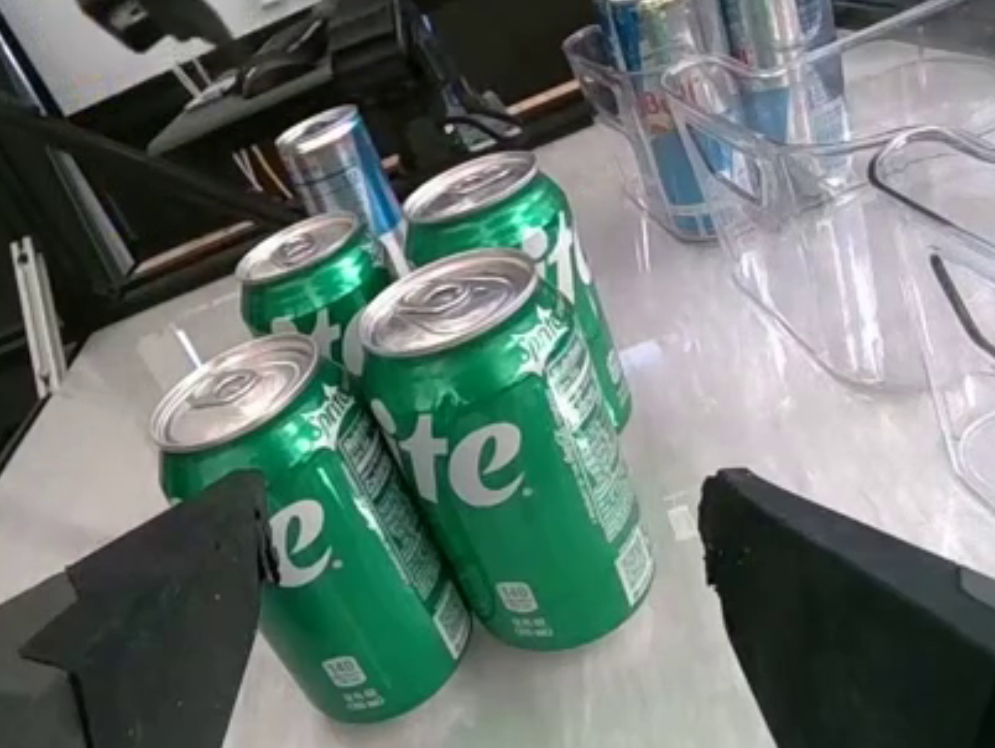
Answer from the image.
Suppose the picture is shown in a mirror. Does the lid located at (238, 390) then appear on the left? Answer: No.
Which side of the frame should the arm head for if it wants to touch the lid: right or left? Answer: Left.
